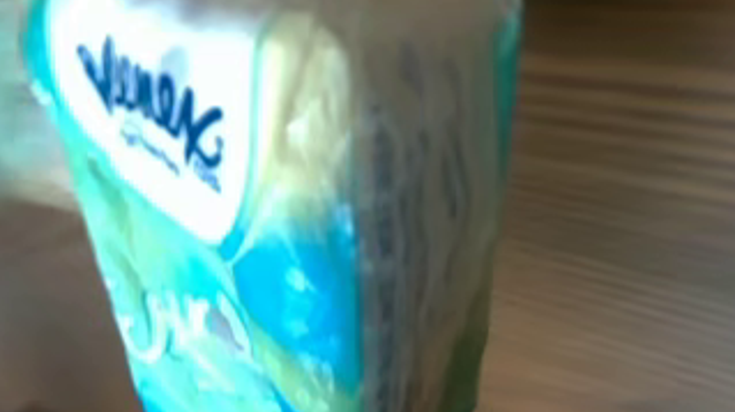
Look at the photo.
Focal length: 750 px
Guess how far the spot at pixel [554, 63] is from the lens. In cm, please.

14.7

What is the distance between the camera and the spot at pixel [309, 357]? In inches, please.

2.9

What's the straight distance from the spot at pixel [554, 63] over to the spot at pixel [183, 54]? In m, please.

0.094

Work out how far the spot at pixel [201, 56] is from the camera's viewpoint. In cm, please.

7.0

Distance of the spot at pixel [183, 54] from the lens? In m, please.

0.071

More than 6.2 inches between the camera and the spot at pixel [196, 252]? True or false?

false

